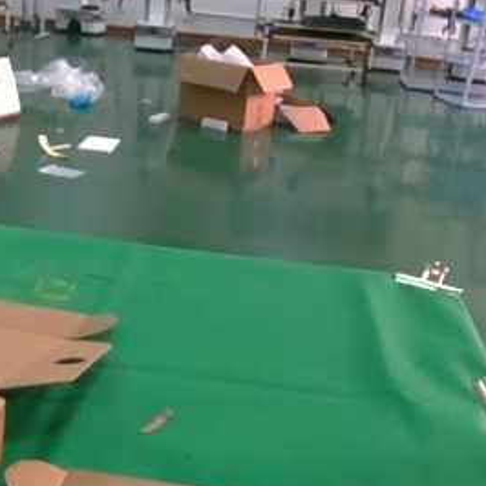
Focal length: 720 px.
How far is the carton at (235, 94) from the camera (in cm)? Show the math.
Real size: about 64.4 cm
Edge pixels: (179, 87), (275, 100)
Size in pixels = sqrt((275 - 179)^2 + (100 - 87)^2) = 97 px
Distance from the camera = focal length * real size / size in pixels = 720 * 64.4 / 97 = 478.0 cm
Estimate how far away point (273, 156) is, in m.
4.26
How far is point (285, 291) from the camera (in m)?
0.80
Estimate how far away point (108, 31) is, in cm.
707.5
